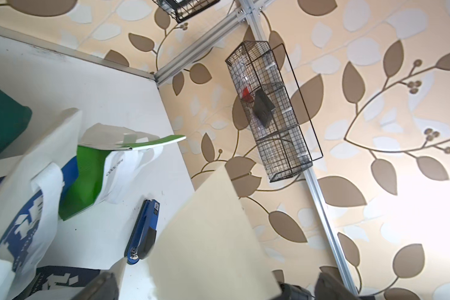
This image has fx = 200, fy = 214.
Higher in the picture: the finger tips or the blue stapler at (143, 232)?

The blue stapler at (143, 232)

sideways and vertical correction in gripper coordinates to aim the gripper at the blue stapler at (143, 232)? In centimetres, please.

17.6 centimetres left; 26.4 centimetres down

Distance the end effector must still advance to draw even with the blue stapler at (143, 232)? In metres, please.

Approximately 0.311 metres

